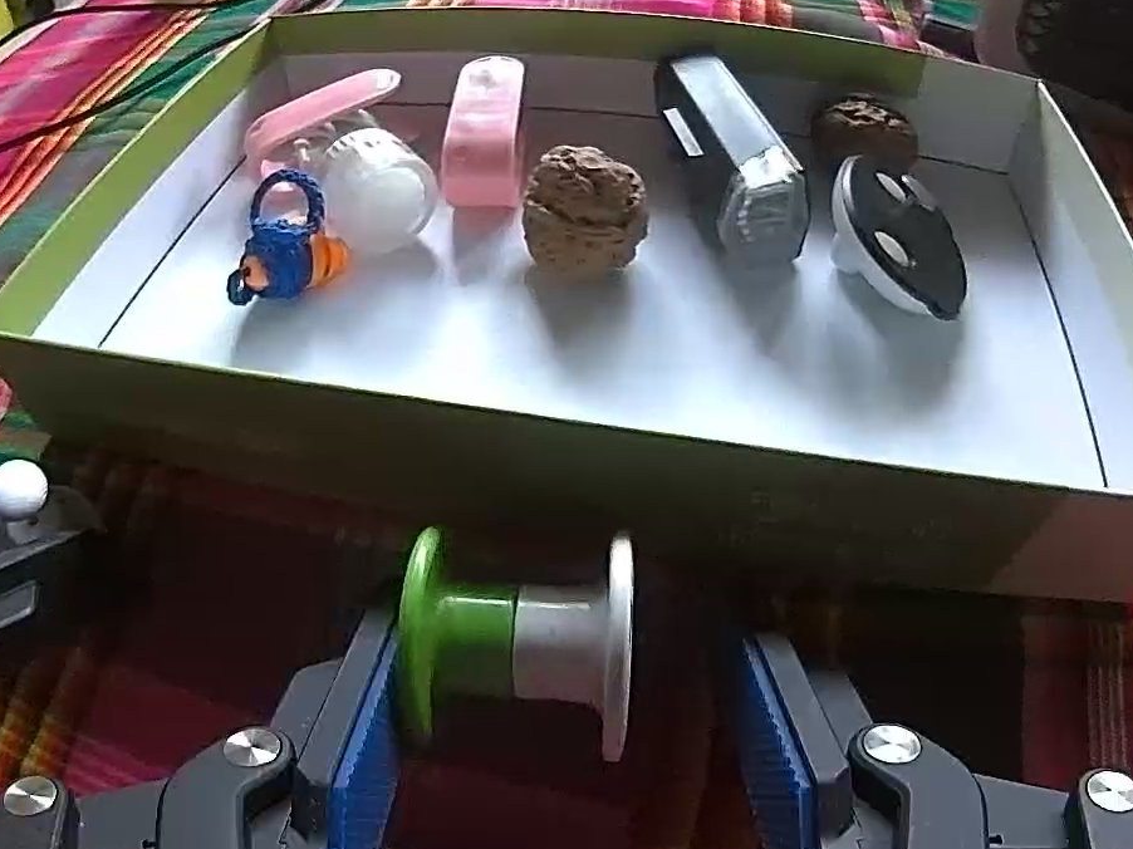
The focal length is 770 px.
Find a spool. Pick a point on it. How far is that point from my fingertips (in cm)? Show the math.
Where the fingertips would meet: at (568, 616), depth ~ 12.9 cm
Spool: at (536, 641), depth ~ 10.1 cm
Forward = object depth - fingertip depth = 10.1 - 12.9 = -2.8 cm
Right of the fingertips ~ -0.4 cm
Down from the fingertips ~ -0.4 cm
Total distance = sqrt(forward**2 + right**2 + down**2) = sqrt((-2.8)**2 + (-0.4)**2 + (-0.4)**2) = 2.9 cm
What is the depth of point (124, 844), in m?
0.063
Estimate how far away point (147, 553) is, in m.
0.137
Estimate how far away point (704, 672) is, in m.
0.121
